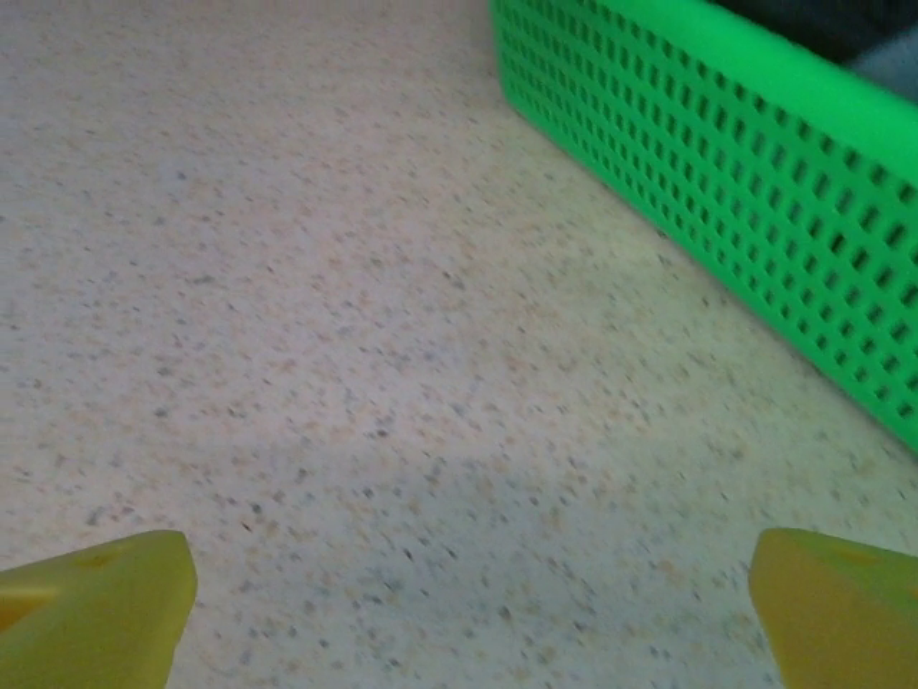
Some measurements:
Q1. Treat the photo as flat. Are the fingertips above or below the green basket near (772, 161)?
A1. below

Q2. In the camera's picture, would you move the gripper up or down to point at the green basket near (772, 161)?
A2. up

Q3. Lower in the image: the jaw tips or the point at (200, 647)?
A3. the point at (200, 647)

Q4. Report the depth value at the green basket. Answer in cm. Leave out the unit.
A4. 15.2

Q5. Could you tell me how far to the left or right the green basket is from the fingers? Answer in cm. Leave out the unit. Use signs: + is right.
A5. 8.3

